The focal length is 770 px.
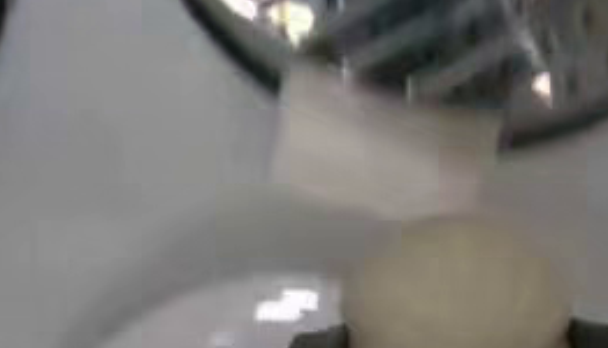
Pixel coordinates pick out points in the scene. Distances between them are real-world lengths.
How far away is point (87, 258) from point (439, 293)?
1.049ft

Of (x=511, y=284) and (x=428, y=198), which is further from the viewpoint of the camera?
(x=428, y=198)

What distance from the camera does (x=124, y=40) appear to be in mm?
518

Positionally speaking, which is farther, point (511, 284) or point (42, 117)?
point (42, 117)

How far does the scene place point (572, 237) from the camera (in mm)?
478

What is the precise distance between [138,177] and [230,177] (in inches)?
2.23

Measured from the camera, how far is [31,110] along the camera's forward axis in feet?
1.688

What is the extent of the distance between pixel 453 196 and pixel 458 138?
0.023 m

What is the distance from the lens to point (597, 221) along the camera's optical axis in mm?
478

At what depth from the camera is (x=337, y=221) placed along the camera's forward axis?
1.608 feet

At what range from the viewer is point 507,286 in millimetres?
225

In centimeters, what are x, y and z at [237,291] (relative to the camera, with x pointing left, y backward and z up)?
(3.6, -46.1, -6.8)

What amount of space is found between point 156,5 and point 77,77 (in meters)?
0.067

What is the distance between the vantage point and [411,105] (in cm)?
28.5

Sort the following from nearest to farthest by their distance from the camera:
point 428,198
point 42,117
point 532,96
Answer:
point 428,198, point 532,96, point 42,117

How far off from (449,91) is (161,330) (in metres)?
0.226

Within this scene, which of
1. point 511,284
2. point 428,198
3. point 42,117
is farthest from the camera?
point 42,117

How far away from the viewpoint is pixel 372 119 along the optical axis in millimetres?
291

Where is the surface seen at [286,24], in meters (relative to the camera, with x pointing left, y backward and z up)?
(0.006, -0.357, 0.068)

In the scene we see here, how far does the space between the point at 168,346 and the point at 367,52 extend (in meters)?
0.219

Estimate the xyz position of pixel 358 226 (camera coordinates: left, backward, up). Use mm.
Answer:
(-36, -488, -33)

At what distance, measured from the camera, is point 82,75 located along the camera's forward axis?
516 mm

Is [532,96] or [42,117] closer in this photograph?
[532,96]
